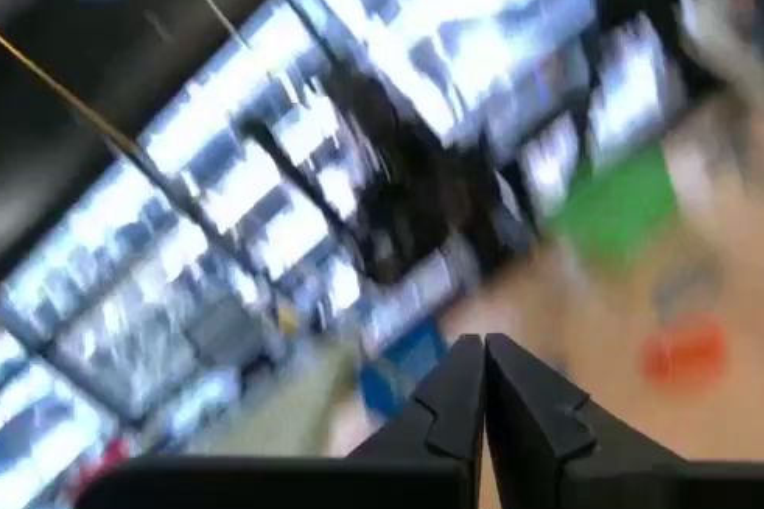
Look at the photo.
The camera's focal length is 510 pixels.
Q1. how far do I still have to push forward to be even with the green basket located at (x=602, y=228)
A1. ~397 mm

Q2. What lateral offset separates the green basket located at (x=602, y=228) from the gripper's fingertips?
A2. Right: 161 mm

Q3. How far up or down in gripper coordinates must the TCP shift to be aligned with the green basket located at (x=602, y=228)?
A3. Down: 79 mm

